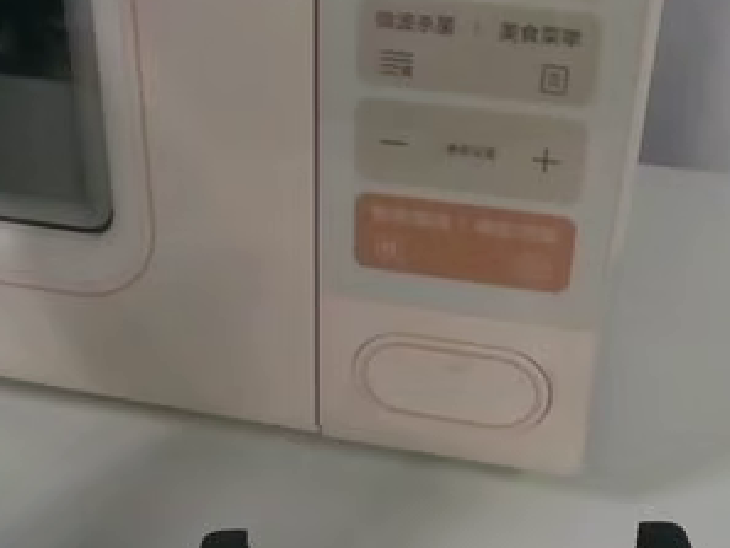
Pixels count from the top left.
From one end to the other, the button at pixel [416, 377] is roughly 56 mm.
